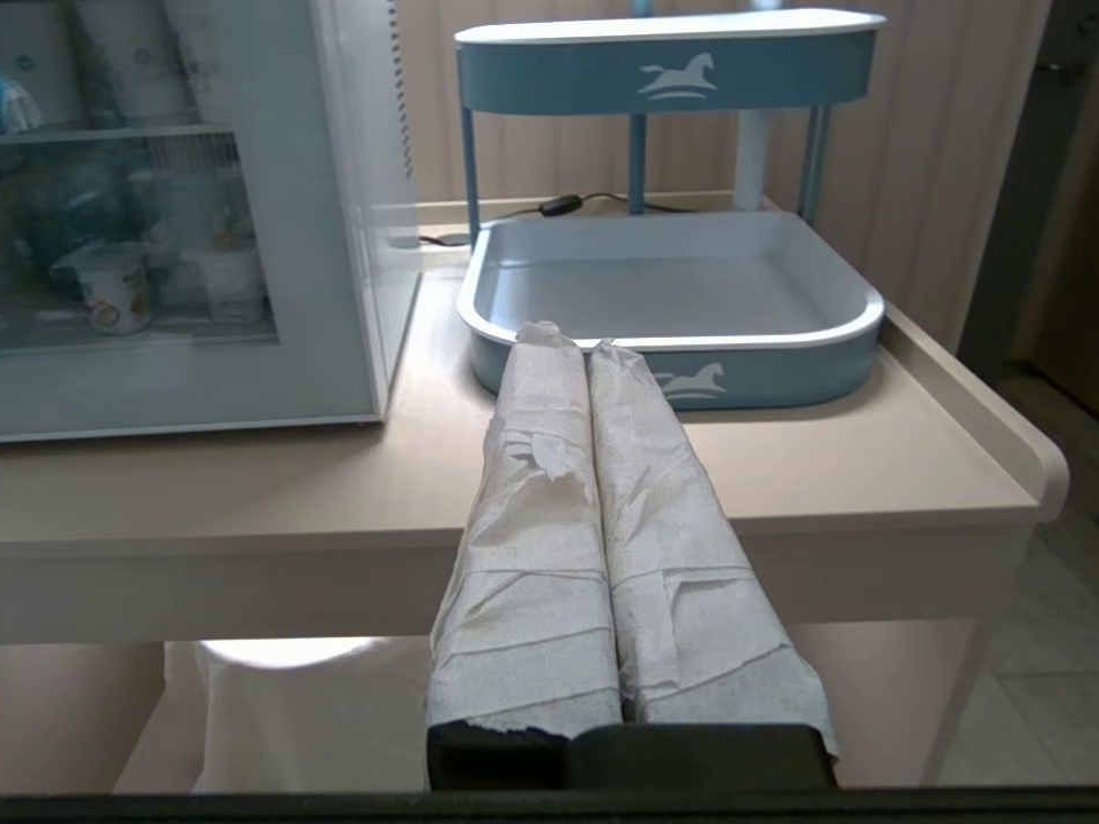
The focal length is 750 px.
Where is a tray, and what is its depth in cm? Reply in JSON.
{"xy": [722, 290], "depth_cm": 76.0}
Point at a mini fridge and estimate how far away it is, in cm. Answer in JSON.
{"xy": [219, 316], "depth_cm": 52.8}
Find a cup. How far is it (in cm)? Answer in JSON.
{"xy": [20, 53], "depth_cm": 57.1}
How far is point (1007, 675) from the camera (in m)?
1.421
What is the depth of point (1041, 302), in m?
2.316
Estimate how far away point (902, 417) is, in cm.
54.3
